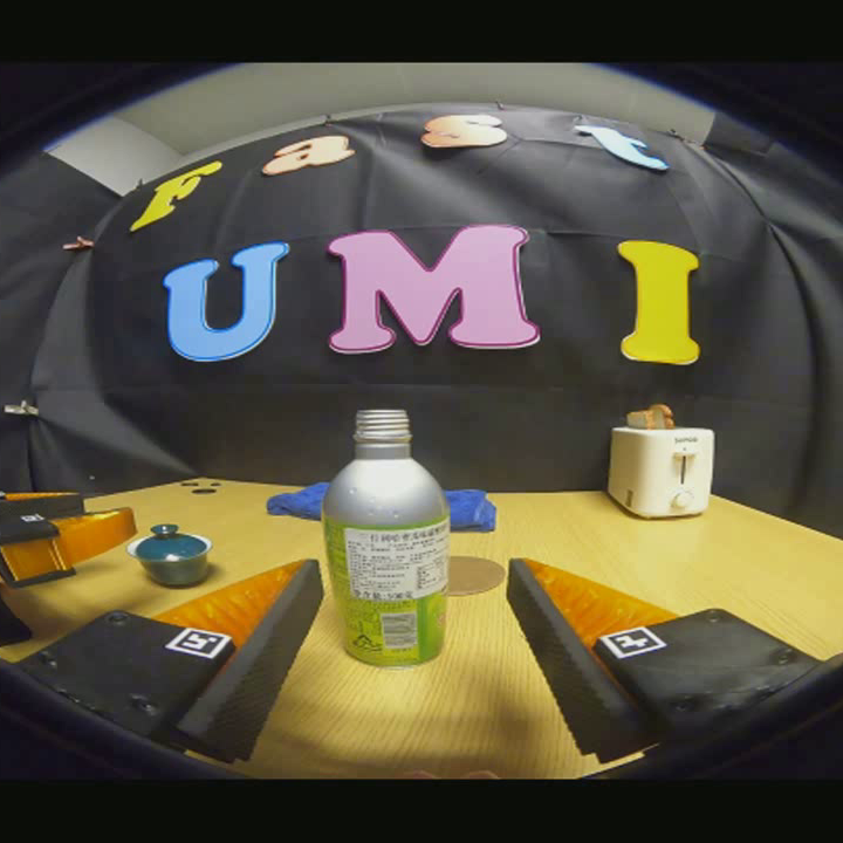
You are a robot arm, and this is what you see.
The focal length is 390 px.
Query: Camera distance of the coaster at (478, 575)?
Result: ~35.7 centimeters
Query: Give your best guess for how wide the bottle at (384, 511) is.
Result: ~6.5 centimeters
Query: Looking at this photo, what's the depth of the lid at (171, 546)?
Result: ~31.2 centimeters
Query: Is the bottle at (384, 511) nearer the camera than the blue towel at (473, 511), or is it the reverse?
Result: the bottle
